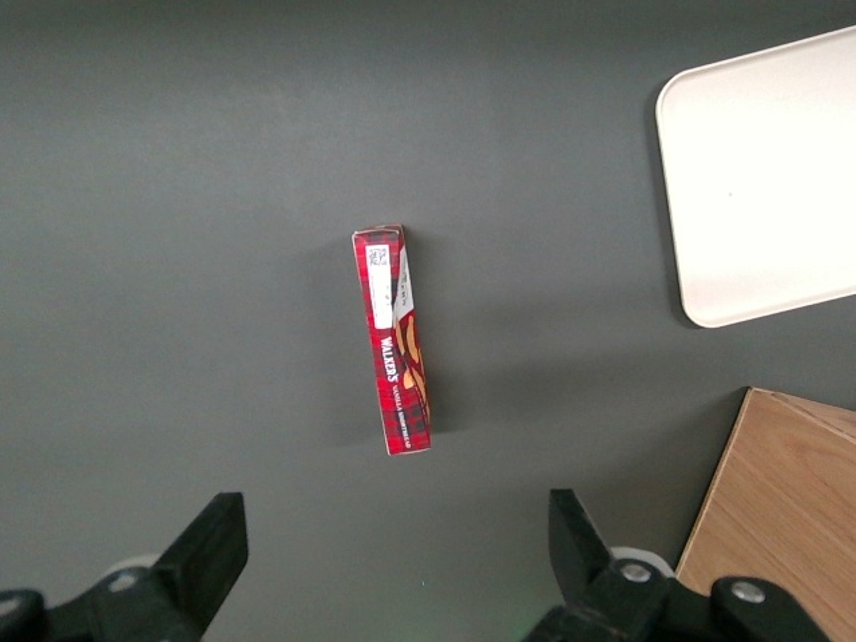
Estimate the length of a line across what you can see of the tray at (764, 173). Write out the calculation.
Real size ≈ 26.7 cm
Opposite edges: (752, 53), (788, 309)
Apparent size = √((788 − 752)² + (309 − 53)²) = 259 px
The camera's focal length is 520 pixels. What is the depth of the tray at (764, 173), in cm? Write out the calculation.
Distance = focal length × real size / apparent size = 520 × 26.7 / 259 = 53.6 cm
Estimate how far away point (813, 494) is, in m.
0.474
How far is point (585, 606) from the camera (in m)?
0.090
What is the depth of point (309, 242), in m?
0.550
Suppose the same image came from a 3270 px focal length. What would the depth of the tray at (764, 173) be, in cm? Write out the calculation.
Distance = focal length × real size / apparent size = 3270 × 26.7 / 259 = 337.1 cm
